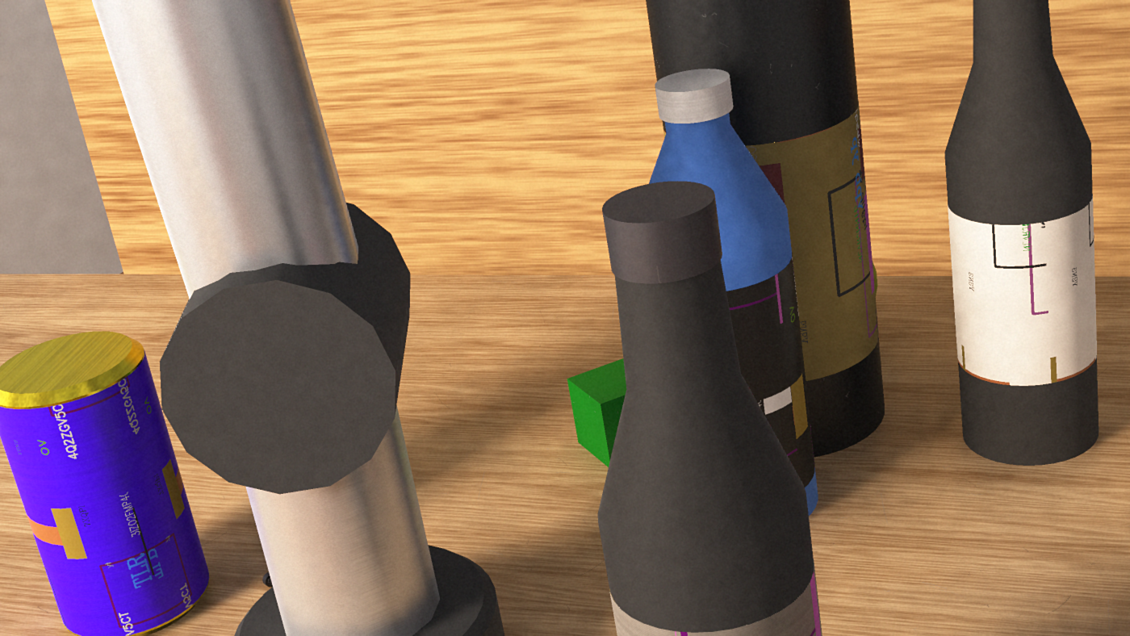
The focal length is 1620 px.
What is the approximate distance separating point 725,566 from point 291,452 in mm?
179

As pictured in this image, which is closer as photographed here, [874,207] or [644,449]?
[644,449]

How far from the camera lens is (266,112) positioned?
0.524 m

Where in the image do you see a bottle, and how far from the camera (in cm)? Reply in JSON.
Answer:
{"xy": [694, 444], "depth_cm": 43.4}

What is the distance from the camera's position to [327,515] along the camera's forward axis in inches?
22.74

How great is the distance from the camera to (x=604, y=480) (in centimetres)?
76.3

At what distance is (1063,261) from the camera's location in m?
0.677

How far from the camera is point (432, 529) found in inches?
29.40

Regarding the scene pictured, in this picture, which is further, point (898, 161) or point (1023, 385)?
point (898, 161)

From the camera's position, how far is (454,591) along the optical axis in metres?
0.632

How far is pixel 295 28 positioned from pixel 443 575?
228 millimetres

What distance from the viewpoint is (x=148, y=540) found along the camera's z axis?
27.04 inches

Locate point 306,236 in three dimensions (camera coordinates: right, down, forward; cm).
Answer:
(-8.7, -2.7, 54.2)

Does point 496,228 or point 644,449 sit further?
point 496,228

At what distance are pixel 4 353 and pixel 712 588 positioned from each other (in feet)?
2.334

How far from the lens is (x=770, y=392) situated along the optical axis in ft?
2.204

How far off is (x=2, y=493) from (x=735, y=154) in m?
0.445

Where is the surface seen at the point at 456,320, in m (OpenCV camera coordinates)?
(-0.065, 0.001, 0.965)
